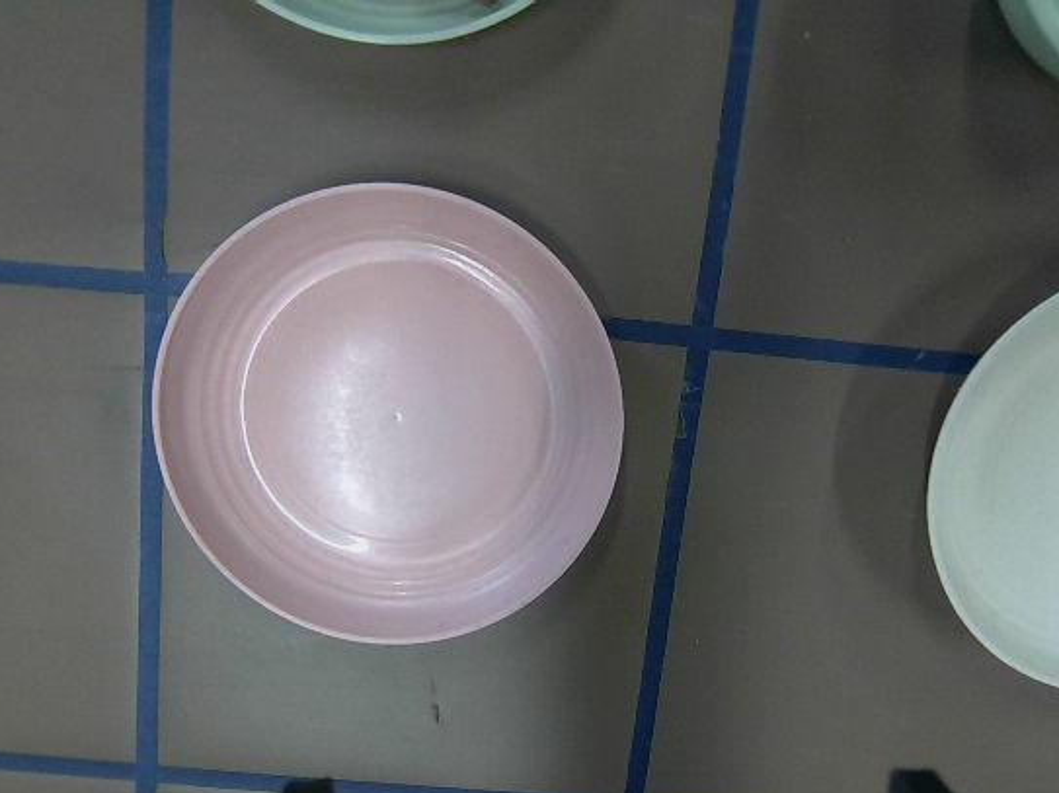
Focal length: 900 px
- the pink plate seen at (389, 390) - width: 20.5 centimeters.
